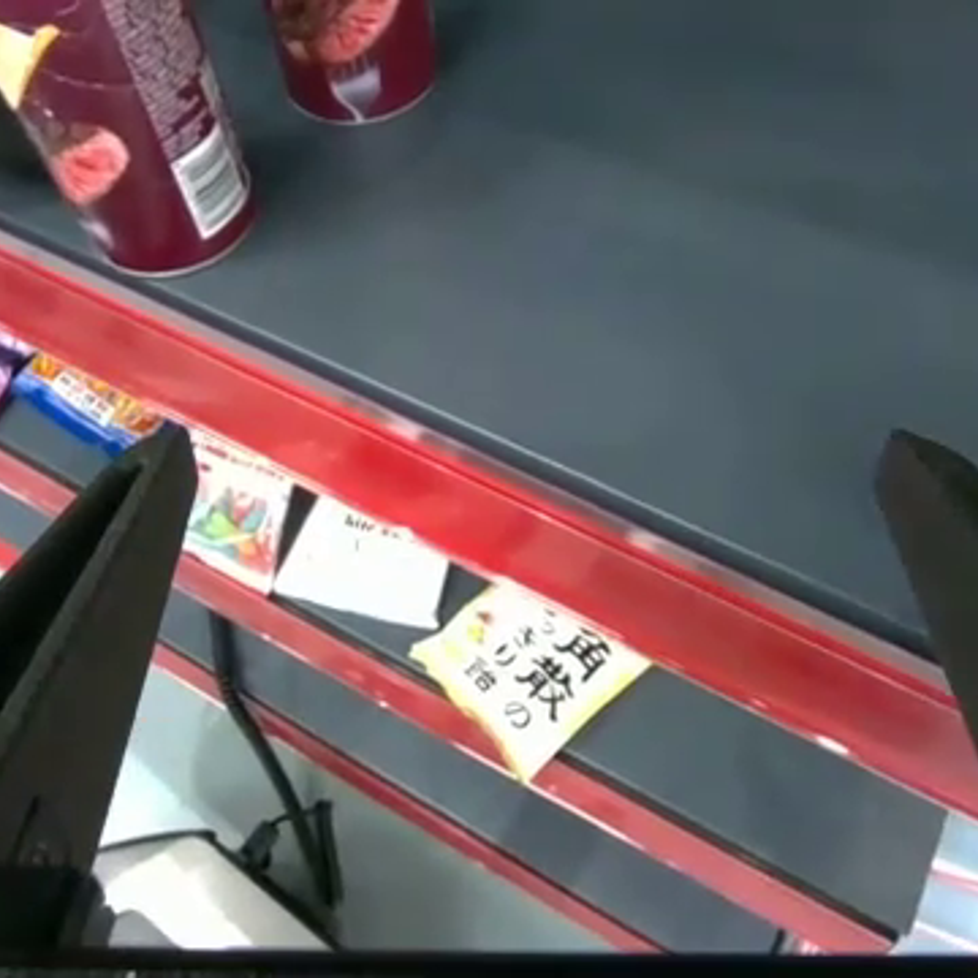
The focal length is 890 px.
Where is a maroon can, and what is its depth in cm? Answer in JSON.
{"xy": [96, 63], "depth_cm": 24.1}
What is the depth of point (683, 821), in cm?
60.5
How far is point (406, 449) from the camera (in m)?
0.284
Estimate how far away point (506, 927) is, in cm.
102.9
